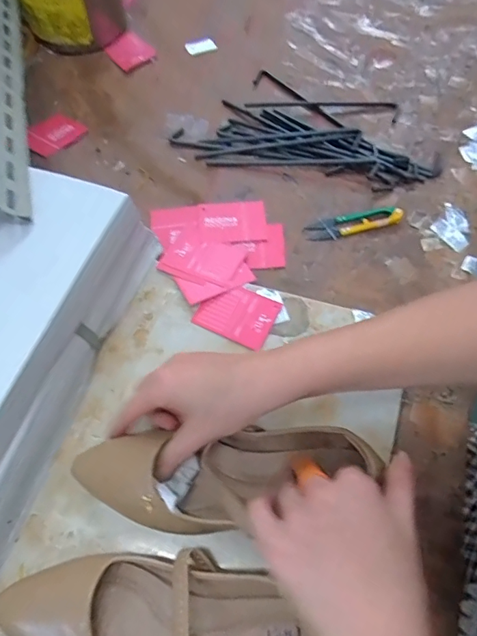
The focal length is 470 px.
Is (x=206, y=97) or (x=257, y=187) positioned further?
(x=206, y=97)

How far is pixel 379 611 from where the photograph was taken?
24.8cm

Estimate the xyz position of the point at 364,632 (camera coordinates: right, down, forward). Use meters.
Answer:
(0.065, 0.161, 0.244)

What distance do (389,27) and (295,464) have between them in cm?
63.4

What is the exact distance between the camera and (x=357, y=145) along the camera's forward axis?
21.62 inches

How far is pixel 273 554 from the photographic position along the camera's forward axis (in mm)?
272

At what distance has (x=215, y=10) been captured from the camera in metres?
0.698

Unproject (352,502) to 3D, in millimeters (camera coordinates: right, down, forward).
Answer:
(66, 108, 276)

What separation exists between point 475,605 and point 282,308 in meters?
0.278

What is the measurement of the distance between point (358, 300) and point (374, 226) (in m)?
0.089

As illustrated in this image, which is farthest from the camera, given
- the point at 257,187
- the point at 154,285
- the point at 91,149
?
the point at 91,149

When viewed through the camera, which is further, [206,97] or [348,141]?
[206,97]

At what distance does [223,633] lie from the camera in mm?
334

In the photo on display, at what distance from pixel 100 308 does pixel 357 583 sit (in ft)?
1.010

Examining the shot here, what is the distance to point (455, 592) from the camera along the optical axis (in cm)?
35.7

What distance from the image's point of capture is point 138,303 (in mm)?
467

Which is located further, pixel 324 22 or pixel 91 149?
pixel 324 22

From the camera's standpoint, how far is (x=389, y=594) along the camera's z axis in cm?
25.3

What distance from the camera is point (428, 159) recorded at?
1.825ft

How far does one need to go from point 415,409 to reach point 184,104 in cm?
47.1

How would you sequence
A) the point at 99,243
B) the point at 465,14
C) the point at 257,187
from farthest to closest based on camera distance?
the point at 465,14 > the point at 257,187 > the point at 99,243

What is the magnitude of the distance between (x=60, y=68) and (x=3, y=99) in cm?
22.7

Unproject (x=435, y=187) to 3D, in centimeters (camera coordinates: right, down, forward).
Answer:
(22.2, -14.7, 53.4)
